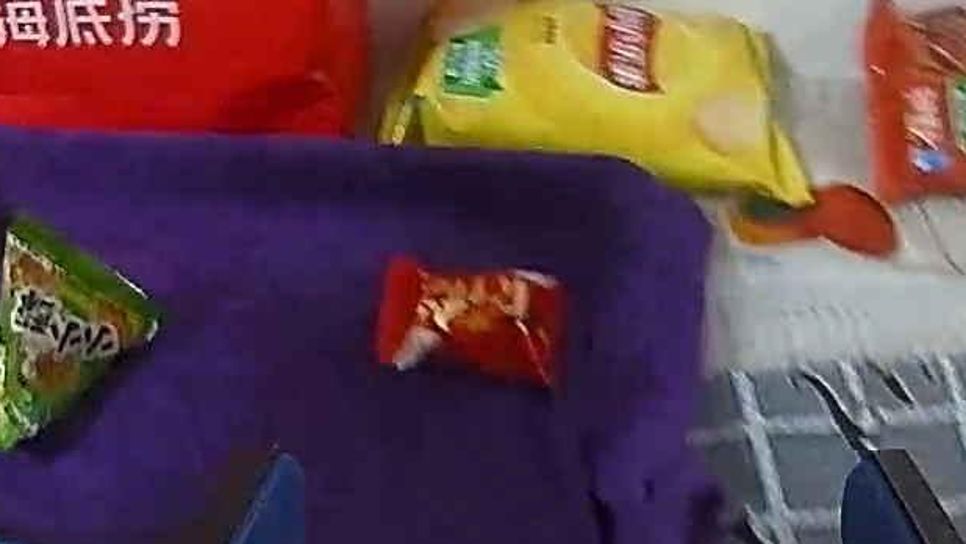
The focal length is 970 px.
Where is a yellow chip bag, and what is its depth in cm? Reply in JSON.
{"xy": [602, 88], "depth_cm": 43.2}
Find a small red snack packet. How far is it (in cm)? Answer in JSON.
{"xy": [469, 322], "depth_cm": 34.2}
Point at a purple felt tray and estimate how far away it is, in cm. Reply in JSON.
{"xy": [305, 385], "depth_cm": 33.7}
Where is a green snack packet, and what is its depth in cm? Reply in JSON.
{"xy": [47, 354], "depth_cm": 29.7}
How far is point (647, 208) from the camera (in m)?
0.388
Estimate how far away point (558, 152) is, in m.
0.418
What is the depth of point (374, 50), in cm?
50.3
